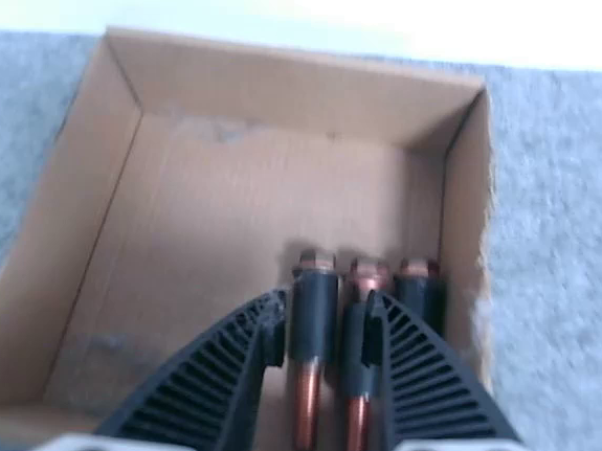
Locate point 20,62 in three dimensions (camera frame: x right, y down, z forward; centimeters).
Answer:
(-15.1, -8.8, 26.0)

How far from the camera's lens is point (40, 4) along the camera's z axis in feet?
0.823

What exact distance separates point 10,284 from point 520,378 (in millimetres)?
192

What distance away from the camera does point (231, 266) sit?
212mm

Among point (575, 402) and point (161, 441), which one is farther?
point (575, 402)

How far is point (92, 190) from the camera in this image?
20.4 cm

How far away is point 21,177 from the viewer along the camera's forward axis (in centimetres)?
23.4

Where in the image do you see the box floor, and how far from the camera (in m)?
(218,226), 0.219 m

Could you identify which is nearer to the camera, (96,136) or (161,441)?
(161,441)

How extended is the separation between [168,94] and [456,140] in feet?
0.448

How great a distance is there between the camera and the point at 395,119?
0.214 meters

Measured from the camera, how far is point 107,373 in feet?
0.647

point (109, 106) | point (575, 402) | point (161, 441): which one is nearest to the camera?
point (161, 441)

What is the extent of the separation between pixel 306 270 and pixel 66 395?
4.21 inches

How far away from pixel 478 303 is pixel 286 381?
0.275 ft

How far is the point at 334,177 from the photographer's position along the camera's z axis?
22.6 centimetres

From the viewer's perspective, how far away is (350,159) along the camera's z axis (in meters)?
0.230

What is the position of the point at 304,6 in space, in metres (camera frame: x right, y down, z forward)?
(0.002, -0.110, 0.235)
